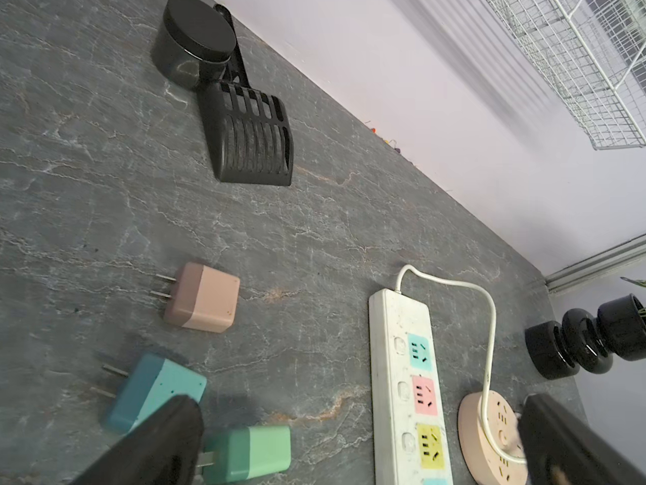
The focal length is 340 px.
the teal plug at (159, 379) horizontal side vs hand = left
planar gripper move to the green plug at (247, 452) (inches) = 2.6 left and 5.0 down
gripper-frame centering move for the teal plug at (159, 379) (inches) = 4.8 left and 3.6 down
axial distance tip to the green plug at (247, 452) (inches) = 2.5
